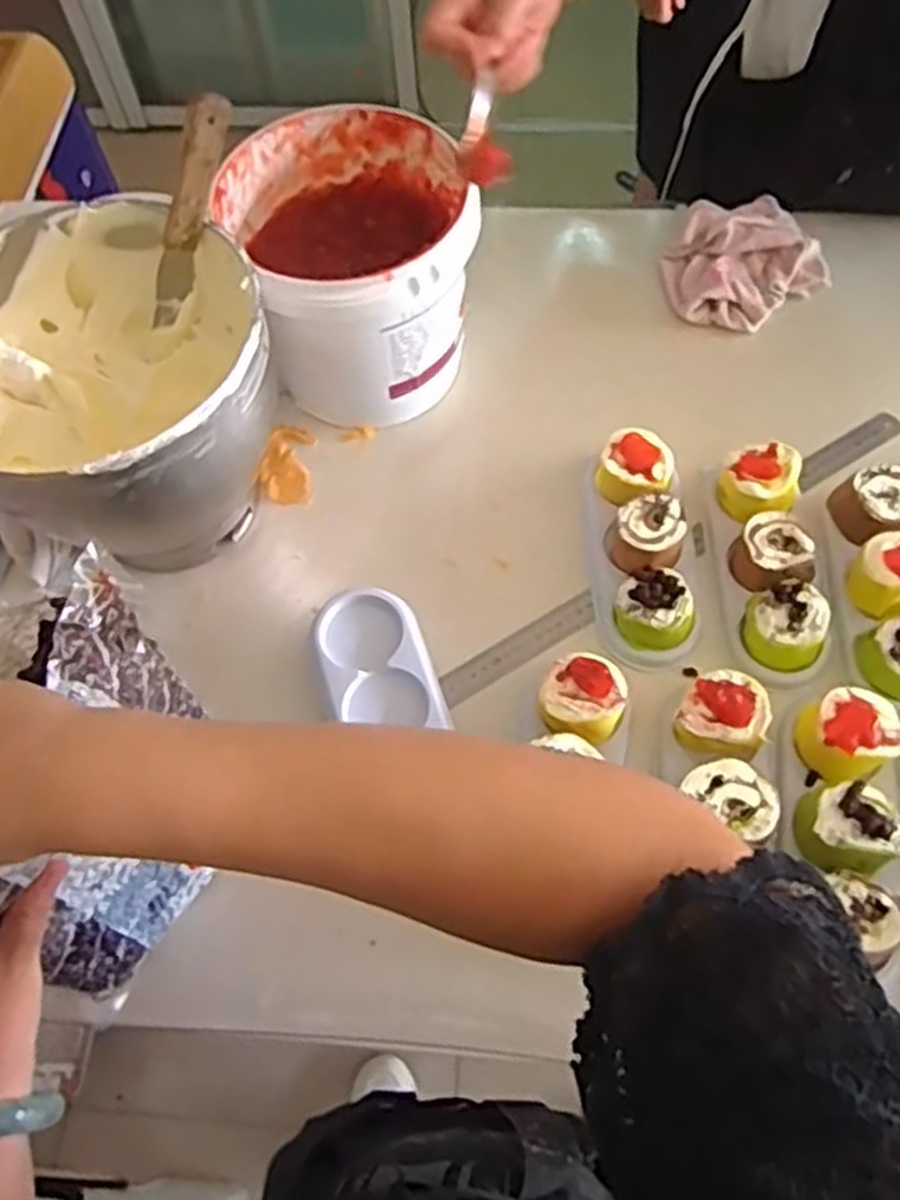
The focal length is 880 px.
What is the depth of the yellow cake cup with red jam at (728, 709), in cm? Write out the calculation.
Edges: (673, 715), (773, 715)
True span ~ 7.2 cm
Span in the image = 773 - 673 = 100 px
Distance = focal length * true span / span in the image = 880 * 7.2 / 100 = 63.4 cm
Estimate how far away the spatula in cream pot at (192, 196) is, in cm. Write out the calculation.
Edges: (213, 93), (170, 325)
True span ~ 16.7 cm
Span in the image = sqrt((213 - 170)**2 + (325 - 93)**2) = 236 px
Distance = focal length * true span / span in the image = 880 * 16.7 / 236 = 62.3 cm
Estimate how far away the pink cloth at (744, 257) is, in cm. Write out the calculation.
Edges: (659, 269), (830, 270)
True span ~ 16.5 cm
Span in the image = sqrt((830 - 659)**2 + (270 - 269)**2) = 171 px
Distance = focal length * true span / span in the image = 880 * 16.5 / 171 = 84.9 cm
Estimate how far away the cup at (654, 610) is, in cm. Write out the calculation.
Edges: (656, 569), (656, 652)
True span ~ 6.4 cm
Span in the image = 652 - 569 = 83 px
Distance = focal length * true span / span in the image = 880 * 6.4 / 83 = 67.9 cm
